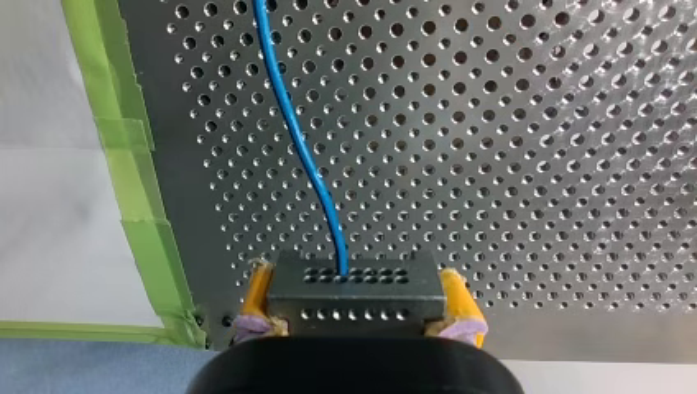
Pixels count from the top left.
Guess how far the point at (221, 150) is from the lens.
About 38.2 centimeters
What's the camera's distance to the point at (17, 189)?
About 42.9 centimeters
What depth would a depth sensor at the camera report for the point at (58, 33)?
About 34.7 centimeters
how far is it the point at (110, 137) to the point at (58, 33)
About 7.9 centimeters
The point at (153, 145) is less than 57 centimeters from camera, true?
Yes
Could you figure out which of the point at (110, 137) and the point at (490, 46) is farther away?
The point at (110, 137)
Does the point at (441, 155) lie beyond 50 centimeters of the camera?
No
